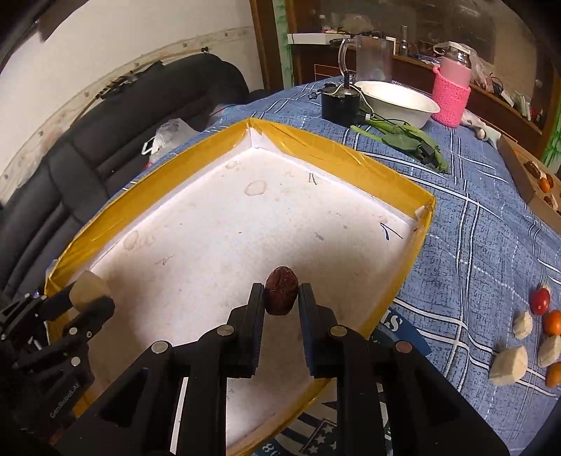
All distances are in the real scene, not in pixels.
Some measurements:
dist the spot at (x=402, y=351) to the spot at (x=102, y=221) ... 10.0 inches
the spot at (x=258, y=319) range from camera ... 3.4 inches
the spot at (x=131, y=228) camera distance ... 7.8 inches
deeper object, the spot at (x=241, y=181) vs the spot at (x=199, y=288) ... the spot at (x=241, y=181)
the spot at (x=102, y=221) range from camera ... 6.6 inches
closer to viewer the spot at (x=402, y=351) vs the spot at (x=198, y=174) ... the spot at (x=402, y=351)
